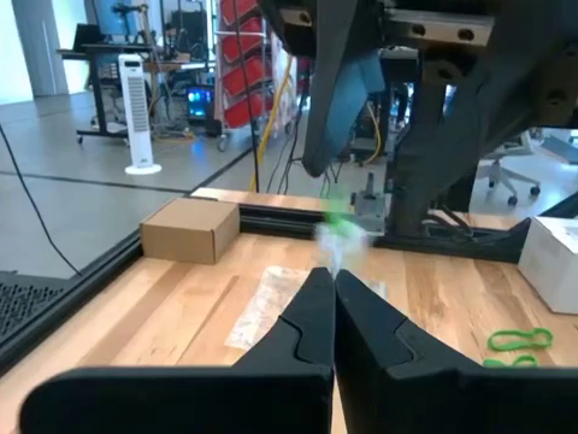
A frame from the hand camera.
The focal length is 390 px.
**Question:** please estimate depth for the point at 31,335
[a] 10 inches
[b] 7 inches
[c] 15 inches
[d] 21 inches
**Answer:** [c]

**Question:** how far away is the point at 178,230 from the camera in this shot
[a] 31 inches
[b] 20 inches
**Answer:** [b]

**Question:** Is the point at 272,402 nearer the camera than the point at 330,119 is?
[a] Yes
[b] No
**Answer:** [a]

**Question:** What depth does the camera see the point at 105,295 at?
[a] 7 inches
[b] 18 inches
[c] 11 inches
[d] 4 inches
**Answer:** [b]

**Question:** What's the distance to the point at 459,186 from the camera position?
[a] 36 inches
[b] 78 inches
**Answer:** [a]

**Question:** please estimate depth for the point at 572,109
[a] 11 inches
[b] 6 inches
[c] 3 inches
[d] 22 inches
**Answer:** [b]

